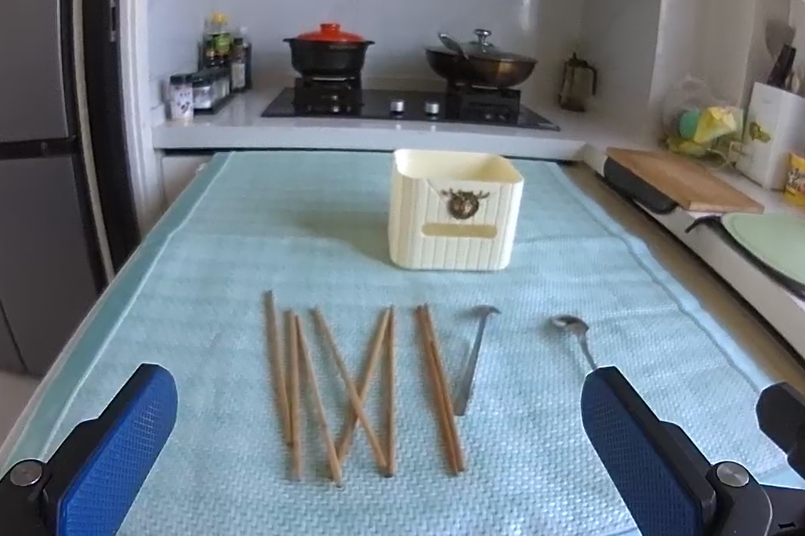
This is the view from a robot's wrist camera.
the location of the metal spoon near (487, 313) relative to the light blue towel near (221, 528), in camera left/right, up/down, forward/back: 9.2 inches right, 4.6 inches up and 10.0 inches forward
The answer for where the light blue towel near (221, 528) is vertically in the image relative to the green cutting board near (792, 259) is down.
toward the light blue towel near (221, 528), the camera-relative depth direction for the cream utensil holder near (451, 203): closer
